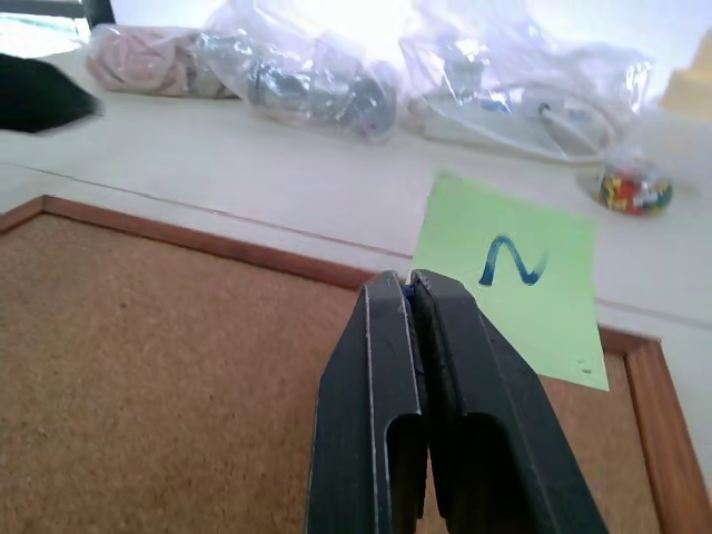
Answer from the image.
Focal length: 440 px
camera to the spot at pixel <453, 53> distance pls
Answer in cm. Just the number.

41.6

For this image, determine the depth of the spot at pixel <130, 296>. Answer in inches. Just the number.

9.0

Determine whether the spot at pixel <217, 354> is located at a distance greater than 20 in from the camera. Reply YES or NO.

NO

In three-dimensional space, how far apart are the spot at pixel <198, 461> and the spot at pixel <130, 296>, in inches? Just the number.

4.2

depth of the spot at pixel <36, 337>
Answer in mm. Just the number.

203

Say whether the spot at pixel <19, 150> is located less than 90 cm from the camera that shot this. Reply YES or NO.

YES

